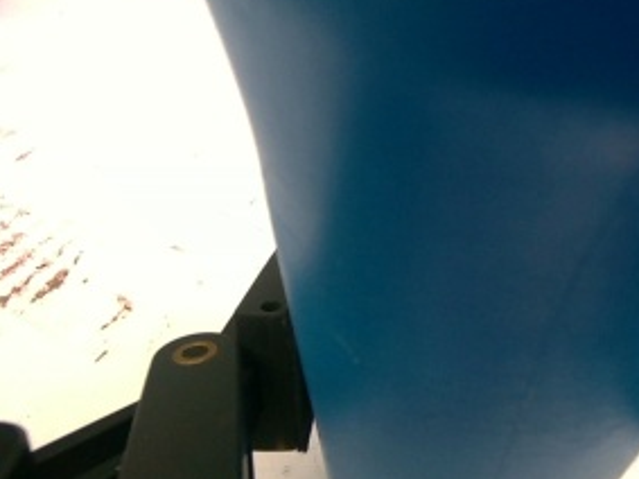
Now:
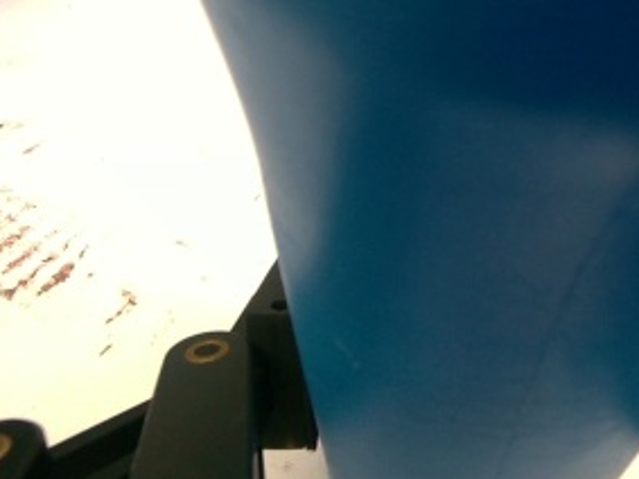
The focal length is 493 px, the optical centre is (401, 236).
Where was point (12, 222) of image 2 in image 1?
[5, 229]
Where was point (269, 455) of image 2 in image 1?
[261, 457]
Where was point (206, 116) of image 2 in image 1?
[200, 121]
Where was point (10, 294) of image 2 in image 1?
[3, 301]
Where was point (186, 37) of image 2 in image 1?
[179, 42]
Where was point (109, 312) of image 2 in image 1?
[104, 318]
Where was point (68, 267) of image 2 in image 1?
[63, 274]
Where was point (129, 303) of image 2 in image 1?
[125, 309]
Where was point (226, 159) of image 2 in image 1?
[221, 163]
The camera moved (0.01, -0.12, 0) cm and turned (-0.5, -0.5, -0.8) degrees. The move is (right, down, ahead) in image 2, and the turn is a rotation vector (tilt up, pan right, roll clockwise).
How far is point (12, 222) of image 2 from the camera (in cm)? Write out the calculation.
Match in image 1: (5, 229)
Lens distortion: small
Without the rotation = (5, 229) rotated by (0.5, 0.5, 0.8) degrees = (12, 219)
Disparity in y = 219 − 222 = -3 px, too small to triangulate
Estimated depth ≈ 21.4 cm
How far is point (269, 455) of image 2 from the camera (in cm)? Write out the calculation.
Match in image 1: (261, 457)
Lens distortion: small
Without the rotation = (261, 457) rotated by (0.5, 0.5, 0.8) degrees = (263, 449)
Disparity in x = 263 − 269 = -6 px, too small to triangulate
Estimated depth ≈ 15.1 cm
